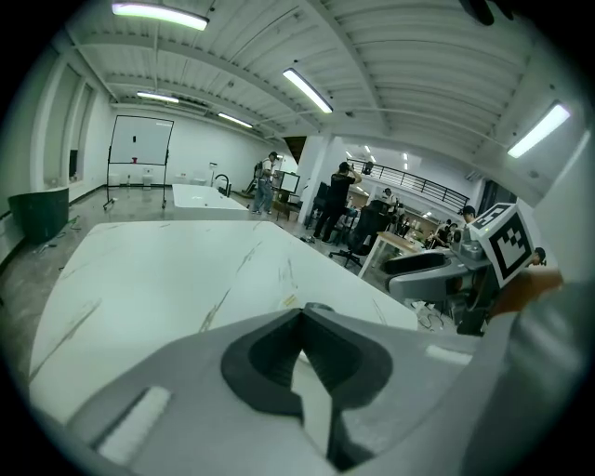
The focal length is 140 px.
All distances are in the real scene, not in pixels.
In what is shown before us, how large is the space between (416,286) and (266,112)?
5.128 m

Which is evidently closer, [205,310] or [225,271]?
[205,310]

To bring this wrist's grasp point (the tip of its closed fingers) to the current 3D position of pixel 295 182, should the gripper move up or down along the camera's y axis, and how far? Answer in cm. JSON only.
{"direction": "up", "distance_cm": 143.0}

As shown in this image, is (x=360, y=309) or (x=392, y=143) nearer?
(x=360, y=309)

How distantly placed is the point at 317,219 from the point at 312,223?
0.874 feet

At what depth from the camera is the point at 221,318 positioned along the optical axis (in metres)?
0.185

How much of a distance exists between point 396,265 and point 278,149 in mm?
6244

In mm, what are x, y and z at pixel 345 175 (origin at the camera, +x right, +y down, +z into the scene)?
(904, -1220, 2511)

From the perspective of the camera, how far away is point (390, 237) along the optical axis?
169.2 cm

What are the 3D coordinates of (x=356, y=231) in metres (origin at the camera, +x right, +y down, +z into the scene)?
(0.866, -0.090, 2.011)

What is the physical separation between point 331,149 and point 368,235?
2.906 m

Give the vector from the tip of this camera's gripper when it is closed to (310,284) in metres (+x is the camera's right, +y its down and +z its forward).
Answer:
(0.020, 0.062, 0.229)

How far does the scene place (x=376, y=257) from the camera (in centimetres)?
259.6

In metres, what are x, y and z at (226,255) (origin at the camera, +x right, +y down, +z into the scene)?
(-0.188, 0.045, 0.339)

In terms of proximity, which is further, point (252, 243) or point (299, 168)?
point (299, 168)

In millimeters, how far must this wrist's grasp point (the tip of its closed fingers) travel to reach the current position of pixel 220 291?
201

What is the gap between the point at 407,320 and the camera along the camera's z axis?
282mm

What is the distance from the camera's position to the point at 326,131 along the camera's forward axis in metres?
3.283

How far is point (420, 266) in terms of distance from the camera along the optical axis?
18.6 cm

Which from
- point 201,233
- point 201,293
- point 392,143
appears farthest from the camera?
point 392,143

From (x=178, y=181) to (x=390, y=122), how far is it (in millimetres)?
6217

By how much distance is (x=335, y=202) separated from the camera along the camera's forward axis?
2.780 meters

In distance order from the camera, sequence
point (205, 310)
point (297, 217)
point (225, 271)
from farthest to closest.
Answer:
point (297, 217), point (225, 271), point (205, 310)

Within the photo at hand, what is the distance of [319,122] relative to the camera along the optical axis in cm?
325.5

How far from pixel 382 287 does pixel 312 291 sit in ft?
7.195

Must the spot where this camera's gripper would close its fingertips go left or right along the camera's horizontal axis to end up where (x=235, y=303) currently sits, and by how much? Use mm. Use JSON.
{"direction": "left", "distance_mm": 119}

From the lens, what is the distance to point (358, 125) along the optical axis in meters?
2.687
